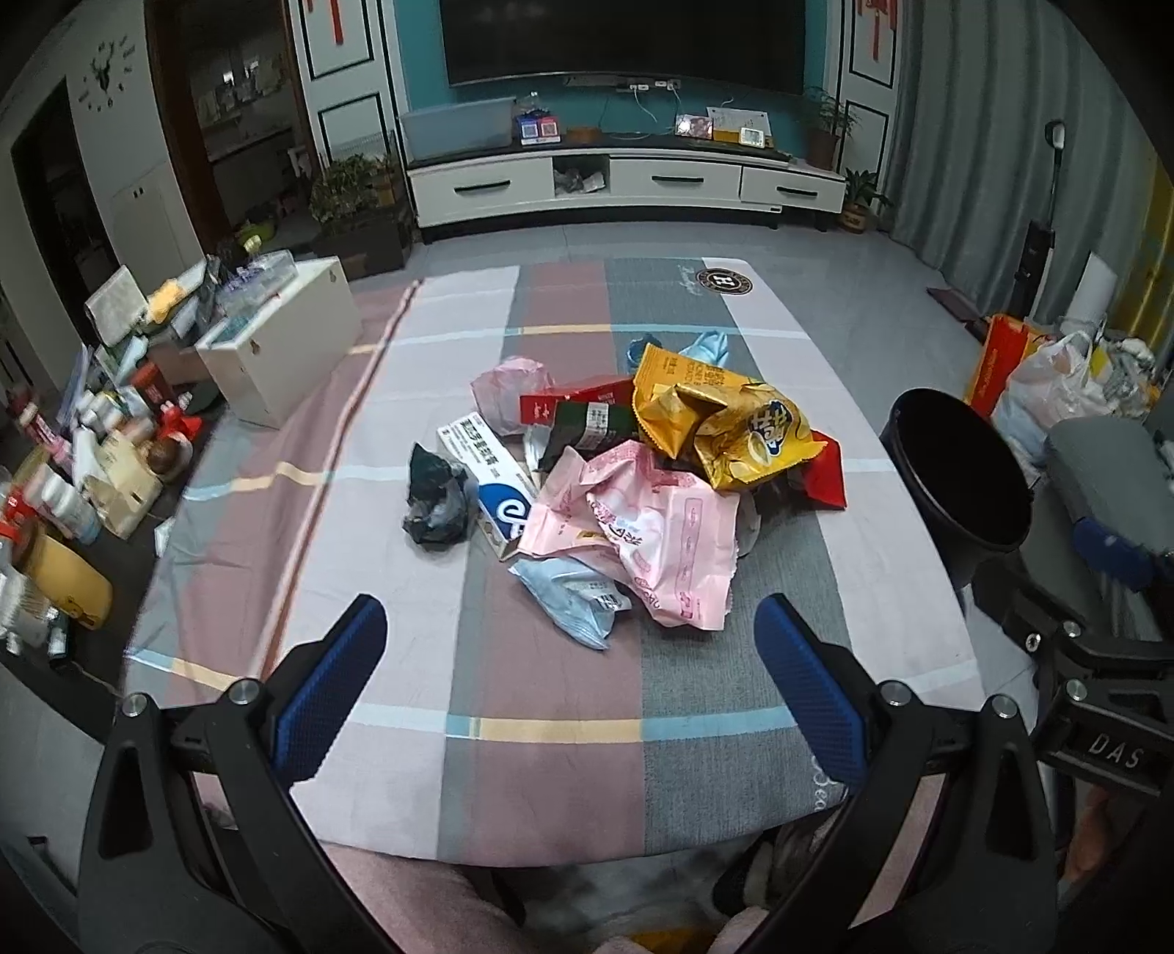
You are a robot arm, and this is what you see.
**The pale blue packet near (573, 595) — how long is it?**
approximately 0.076 m

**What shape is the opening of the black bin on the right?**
It's round.

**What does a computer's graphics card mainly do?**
It produces the images that are shown on the screen.

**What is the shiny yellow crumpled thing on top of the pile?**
It's a food wrapper or snack packet.

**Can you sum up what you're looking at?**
I see a living room with a pile of crumpled wrappers and small boxes on a cloth-covered table, and my two gripper fingers in the foreground.

